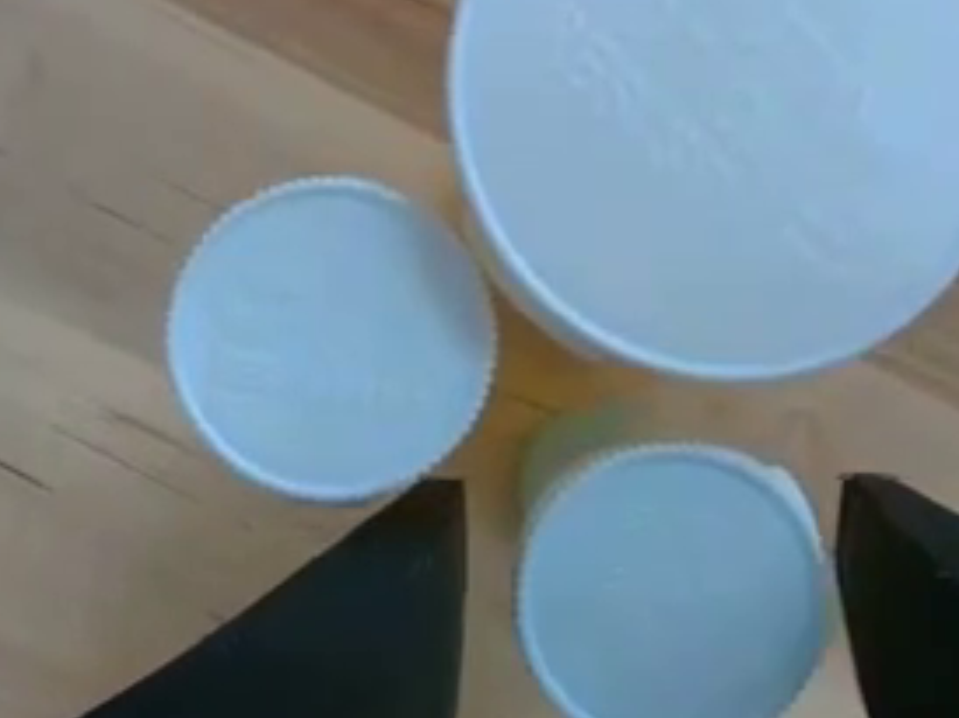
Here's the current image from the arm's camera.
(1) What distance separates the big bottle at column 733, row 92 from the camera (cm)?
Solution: 8.8
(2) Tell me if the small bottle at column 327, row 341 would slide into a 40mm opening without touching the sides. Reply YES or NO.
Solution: YES.
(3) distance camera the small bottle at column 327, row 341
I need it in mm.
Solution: 91
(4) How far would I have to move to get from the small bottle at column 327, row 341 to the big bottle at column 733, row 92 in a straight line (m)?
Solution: 0.038
